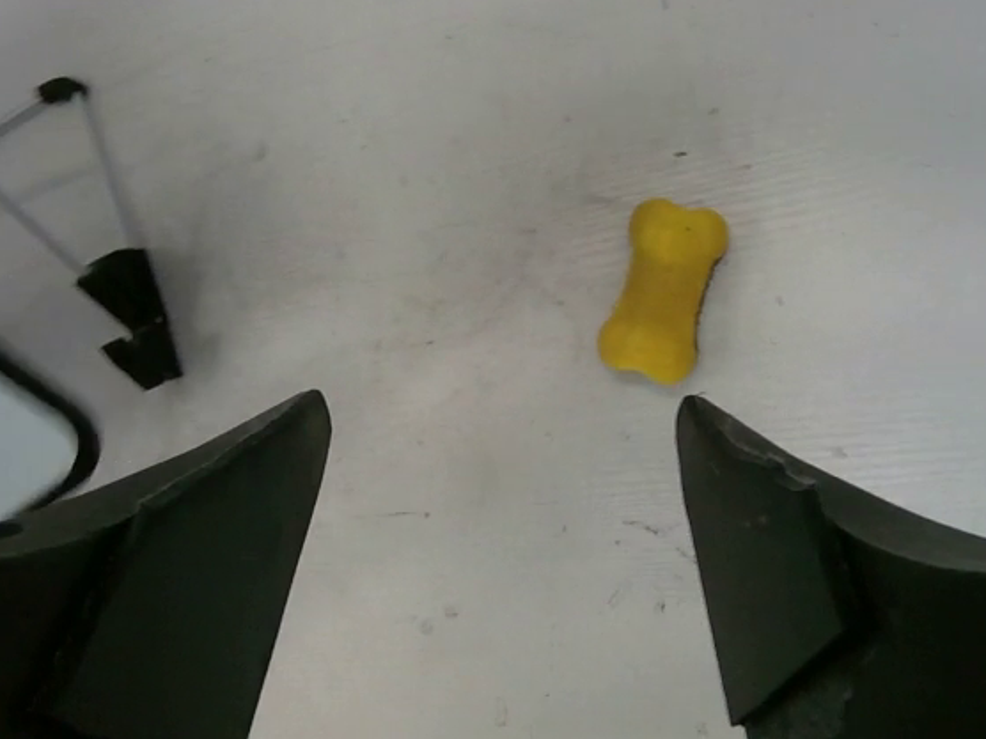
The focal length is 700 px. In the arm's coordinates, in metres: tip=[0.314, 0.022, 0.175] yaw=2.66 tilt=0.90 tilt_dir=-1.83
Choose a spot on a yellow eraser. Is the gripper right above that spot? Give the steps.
Yellow eraser: pixel (678, 241)
Going straight down, the gripper lands at: (610, 365)
Gap right in the picture ~ 0.027 m
Gap up in the picture ~ 0.050 m
Picture right, in the arm's axes = (cos(yaw), sin(yaw)) = (cos(2.66), sin(2.66)) = (-0.886, 0.463)
Picture up, in the arm's axes = (-sin(yaw), cos(yaw)) = (-0.463, -0.886)
Move = gap right * picture right + gap up * picture up = 0.027 * (-0.886, 0.463) + 0.050 * (-0.463, -0.886) = (-0.047, -0.032) m
Goal = tip + move = (0.314, 0.022) + (-0.047, -0.032) = (0.267, -0.010) m
Distance to move = sqrt((-0.047)**2 + (-0.032)**2) = 0.057 m
Lined up (within 0.02 m)? 0.057 >= 0.02, so no
